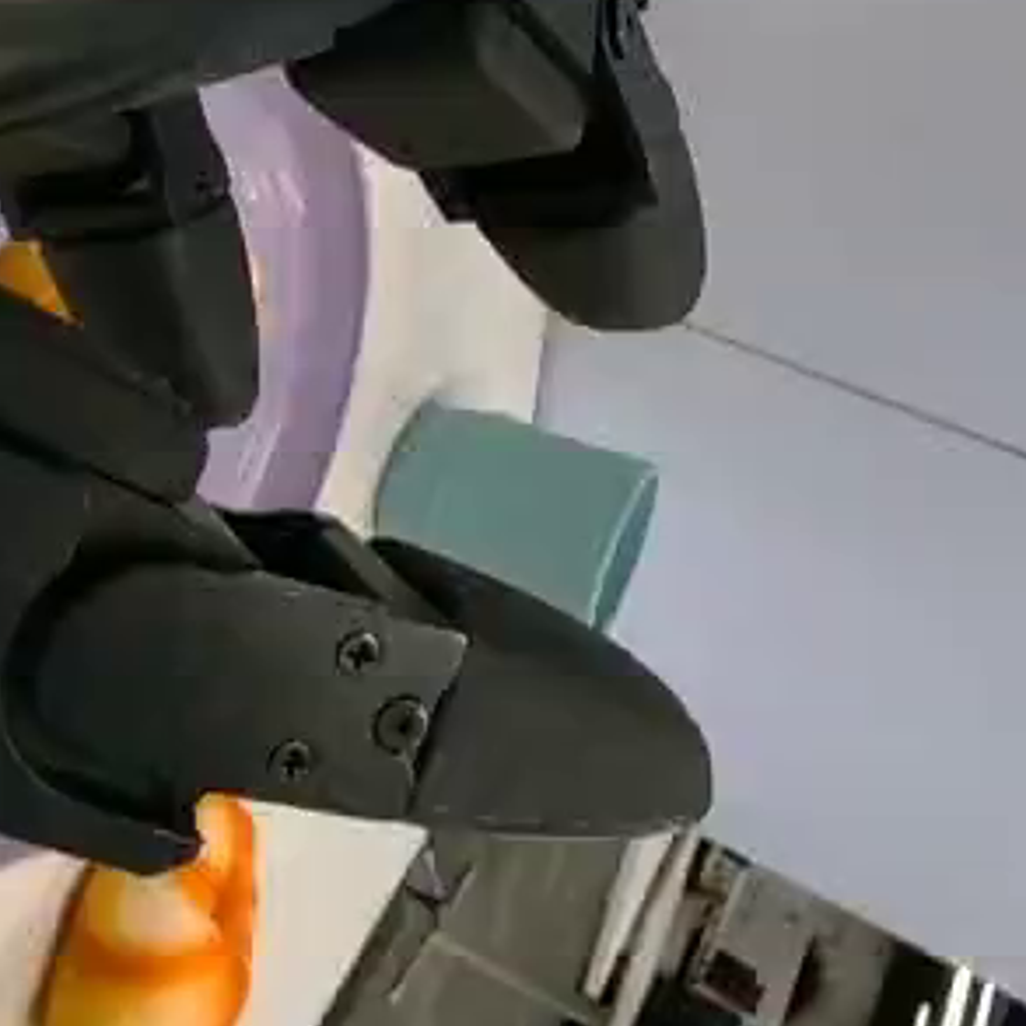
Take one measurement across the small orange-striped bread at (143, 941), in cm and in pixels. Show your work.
Real size ≈ 6.2 cm
Opposite edges: (66, 916), (246, 976)
Size in pixels = √((246 - 66)² + (976 - 916)²) = 190 px
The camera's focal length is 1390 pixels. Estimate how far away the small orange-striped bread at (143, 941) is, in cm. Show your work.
Distance = focal length · real size / size in pixels = 1390 · 6.2 / 190 = 45.4 cm
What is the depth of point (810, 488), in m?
0.66
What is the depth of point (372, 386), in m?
0.52
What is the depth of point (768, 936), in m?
4.17
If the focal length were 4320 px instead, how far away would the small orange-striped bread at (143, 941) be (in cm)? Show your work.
Distance = focal length · real size / size in pixels = 4320 · 6.2 / 190 = 141.0 cm
